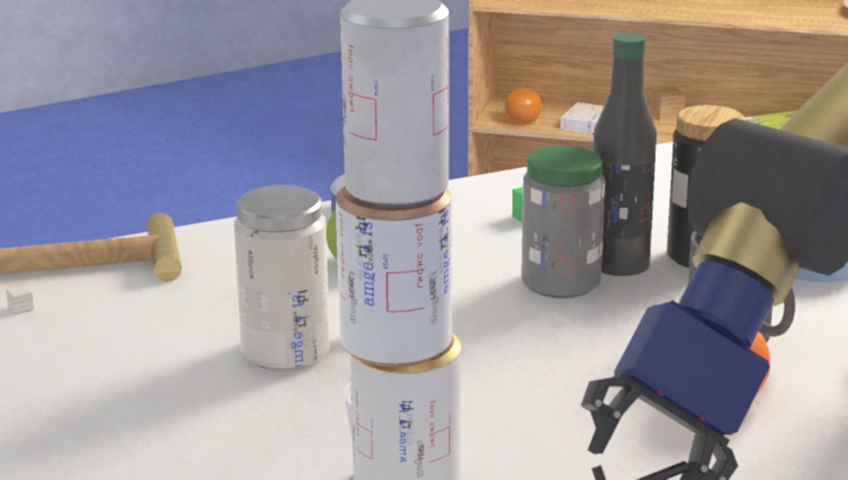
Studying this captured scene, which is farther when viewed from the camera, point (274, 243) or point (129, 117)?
point (129, 117)

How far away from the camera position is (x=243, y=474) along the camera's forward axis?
1.331 metres

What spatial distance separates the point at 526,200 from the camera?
62.67 inches

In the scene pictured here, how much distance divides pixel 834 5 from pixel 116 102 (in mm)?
1843

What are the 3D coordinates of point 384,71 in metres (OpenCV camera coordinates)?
(-0.024, -0.101, 1.030)

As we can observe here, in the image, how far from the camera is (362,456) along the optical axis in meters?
1.154

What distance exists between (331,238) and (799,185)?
61.1cm

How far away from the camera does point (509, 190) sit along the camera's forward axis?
6.098 ft

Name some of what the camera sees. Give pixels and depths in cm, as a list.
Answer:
- can (407, 419): 112.6 cm
- jar (562, 221): 157.5 cm

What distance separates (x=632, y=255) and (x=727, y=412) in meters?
0.513

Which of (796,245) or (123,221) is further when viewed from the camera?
(123,221)

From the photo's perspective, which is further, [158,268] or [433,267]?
[158,268]

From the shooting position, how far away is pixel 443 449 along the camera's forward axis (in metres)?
1.146

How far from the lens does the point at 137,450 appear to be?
53.75 inches

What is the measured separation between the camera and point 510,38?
345.8 centimetres

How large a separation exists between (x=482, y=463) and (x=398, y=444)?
22.3 centimetres

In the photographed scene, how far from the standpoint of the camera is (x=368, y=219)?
106.7 centimetres

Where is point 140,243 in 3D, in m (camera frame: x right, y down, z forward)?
(-0.278, 0.003, 1.681)
